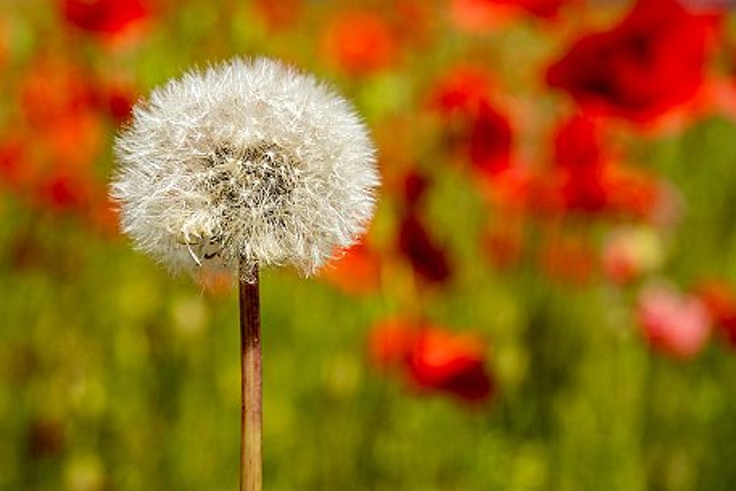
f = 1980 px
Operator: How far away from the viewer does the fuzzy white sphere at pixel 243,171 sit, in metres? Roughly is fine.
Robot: Roughly 0.34 m from the viewpoint.
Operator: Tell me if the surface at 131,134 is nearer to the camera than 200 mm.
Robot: No
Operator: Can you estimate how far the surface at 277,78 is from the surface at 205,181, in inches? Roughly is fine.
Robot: Around 1 in, point to point.
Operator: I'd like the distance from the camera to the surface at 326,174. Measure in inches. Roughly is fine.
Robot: I'd say 14 in.
